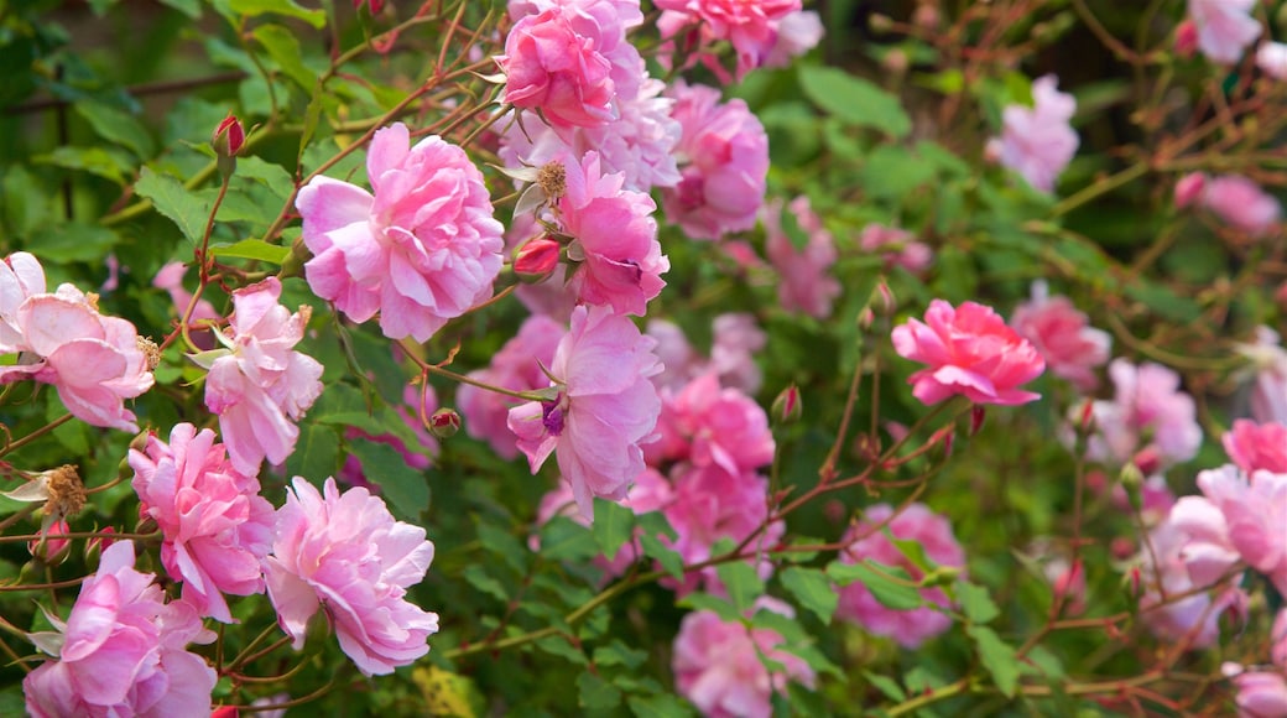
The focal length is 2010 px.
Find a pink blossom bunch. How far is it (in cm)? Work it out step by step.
Location: (404, 235)
Edges: (318, 295), (480, 182)
Span in pixels = sqrt((480 - 318)^2 + (295 - 182)^2) = 198 px
True span: about 6.8 cm
Depth = focal length * true span / span in pixels = 2010 * 6.8 / 198 = 69.0 cm
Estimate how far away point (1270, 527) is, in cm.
89.4
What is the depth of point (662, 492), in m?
0.978
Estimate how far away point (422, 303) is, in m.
0.688
